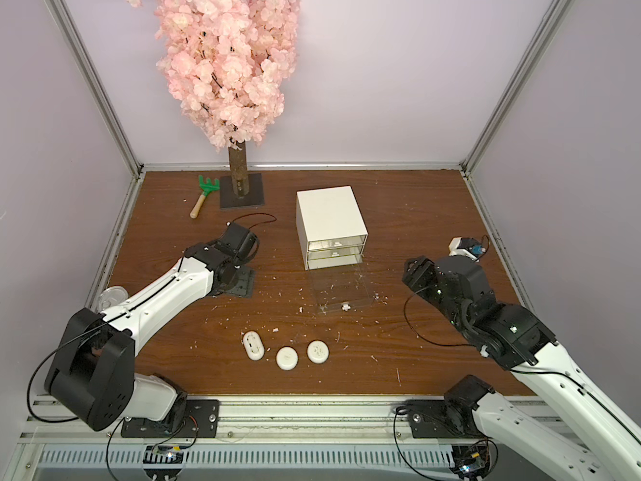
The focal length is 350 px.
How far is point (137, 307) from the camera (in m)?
0.484
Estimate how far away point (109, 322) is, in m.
0.452
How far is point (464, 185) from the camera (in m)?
1.197
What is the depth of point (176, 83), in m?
0.772
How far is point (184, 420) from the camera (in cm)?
74.6
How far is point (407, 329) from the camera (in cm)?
87.1
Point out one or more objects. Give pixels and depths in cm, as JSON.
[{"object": "white three-drawer cabinet", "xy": [331, 227], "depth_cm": 90.0}, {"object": "clear bottom drawer", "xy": [334, 290], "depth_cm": 93.9}, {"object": "white round earphone case bottom", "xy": [287, 357], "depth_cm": 81.5}, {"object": "white round earphone case", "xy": [318, 349], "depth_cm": 81.9}, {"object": "pink blossom artificial tree", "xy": [229, 58], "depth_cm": 67.1}, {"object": "white oval earphone case", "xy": [254, 346], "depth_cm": 82.7}]
